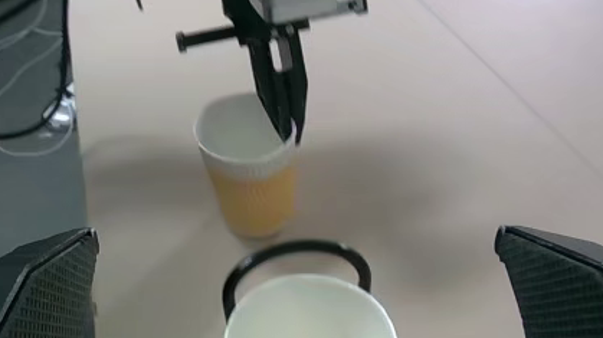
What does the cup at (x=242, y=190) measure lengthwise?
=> around 0.104 metres
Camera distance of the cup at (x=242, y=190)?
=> around 0.384 metres
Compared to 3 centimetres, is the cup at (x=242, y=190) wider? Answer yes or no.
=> yes
